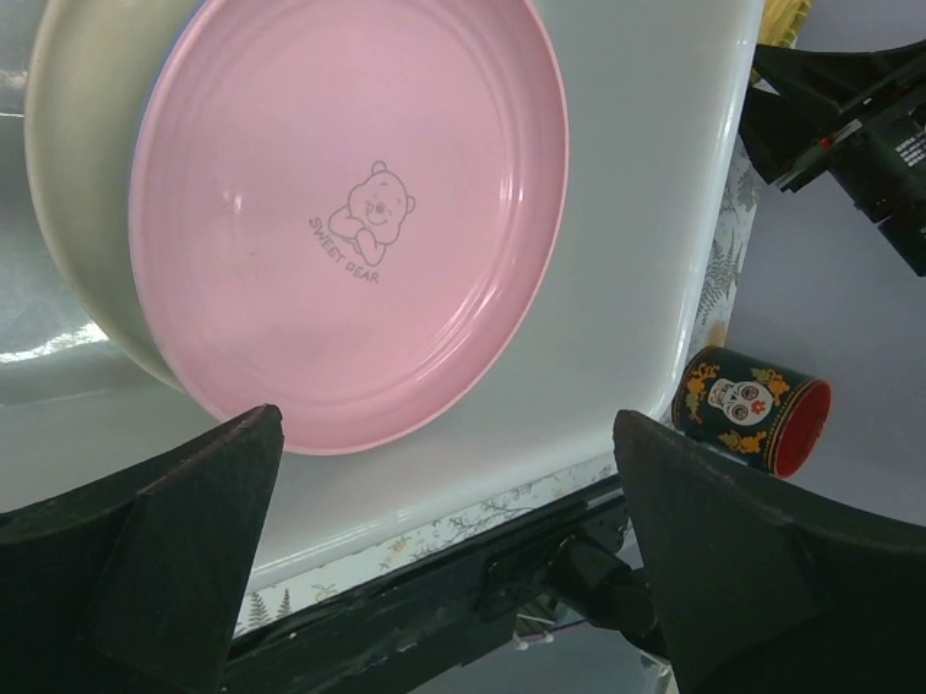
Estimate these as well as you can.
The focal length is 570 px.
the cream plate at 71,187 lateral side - left
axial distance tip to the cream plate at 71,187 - 7 cm
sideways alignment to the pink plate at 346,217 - 4 cm to the left
